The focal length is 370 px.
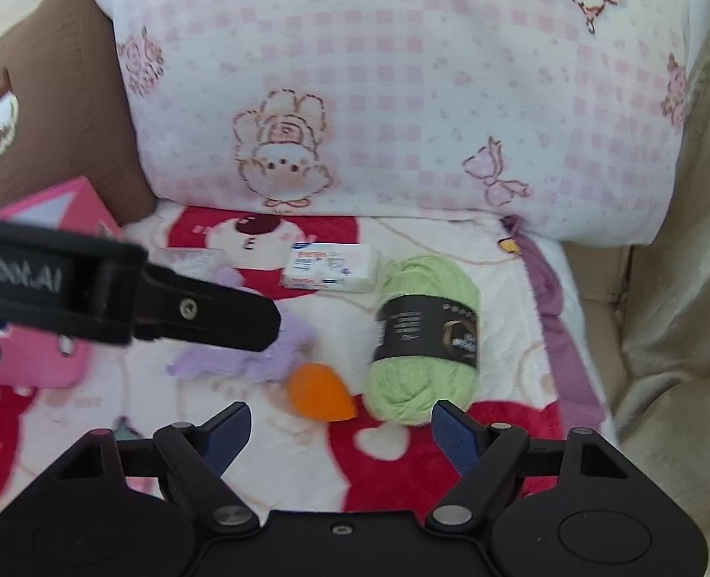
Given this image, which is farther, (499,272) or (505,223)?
(505,223)

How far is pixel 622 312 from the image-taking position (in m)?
0.55

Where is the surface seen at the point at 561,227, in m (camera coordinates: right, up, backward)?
(0.232, 0.073, -0.371)

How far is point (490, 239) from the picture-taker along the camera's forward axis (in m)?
0.37

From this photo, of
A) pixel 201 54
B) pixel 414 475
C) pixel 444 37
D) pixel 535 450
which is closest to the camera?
pixel 535 450

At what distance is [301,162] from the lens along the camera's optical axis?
0.36 m

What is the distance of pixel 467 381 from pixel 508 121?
0.801 ft

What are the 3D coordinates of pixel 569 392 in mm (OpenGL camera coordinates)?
(175, -80, -257)

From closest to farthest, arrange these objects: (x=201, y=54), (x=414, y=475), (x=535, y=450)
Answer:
(x=535, y=450) < (x=414, y=475) < (x=201, y=54)

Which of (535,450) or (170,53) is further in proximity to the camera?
(170,53)

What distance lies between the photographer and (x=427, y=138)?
1.089 feet

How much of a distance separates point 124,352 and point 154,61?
0.30m

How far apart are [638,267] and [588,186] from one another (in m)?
0.29

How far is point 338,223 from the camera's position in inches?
15.53

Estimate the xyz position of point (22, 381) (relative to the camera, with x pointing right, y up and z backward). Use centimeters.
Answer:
(-36.2, -9.0, -27.5)

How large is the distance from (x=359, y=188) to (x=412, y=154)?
66mm

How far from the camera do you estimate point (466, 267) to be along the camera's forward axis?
0.34 m

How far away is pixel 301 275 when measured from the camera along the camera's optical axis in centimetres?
33.1

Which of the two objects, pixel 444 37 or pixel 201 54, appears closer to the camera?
pixel 444 37

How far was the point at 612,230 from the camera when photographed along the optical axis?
36.1 centimetres

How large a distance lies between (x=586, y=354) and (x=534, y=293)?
0.251 feet

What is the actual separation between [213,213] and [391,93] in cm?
24.7

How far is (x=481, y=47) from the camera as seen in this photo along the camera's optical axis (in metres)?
0.26
